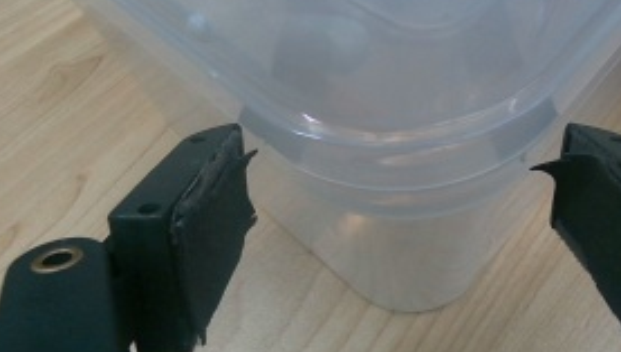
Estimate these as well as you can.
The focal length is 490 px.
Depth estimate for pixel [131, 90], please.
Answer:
256 mm
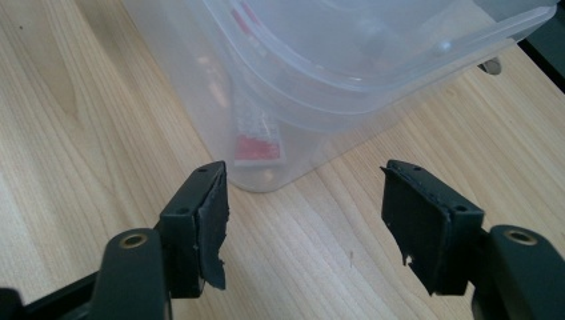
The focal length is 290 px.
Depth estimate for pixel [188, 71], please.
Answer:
200 mm
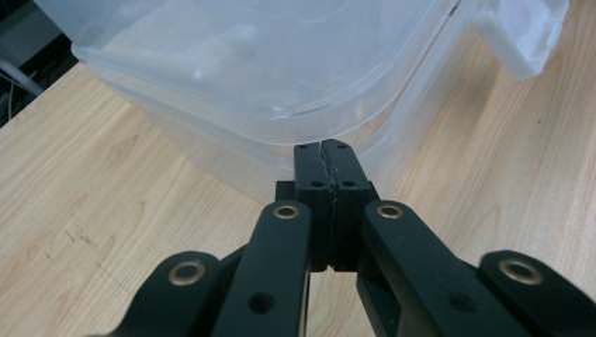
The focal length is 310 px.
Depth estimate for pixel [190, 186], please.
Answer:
244 mm
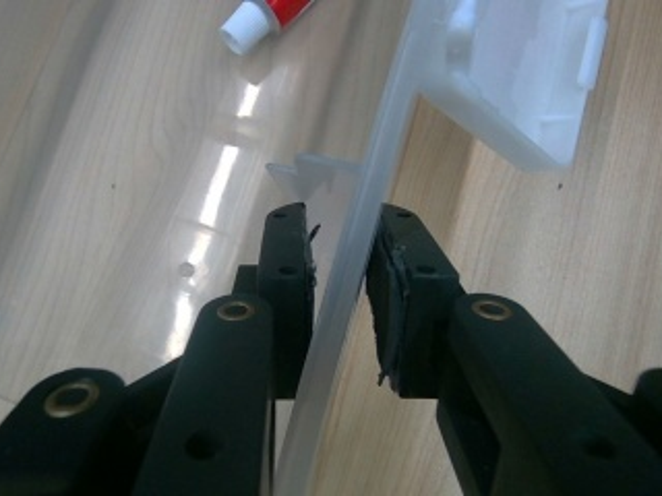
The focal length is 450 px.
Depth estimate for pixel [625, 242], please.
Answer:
166 mm
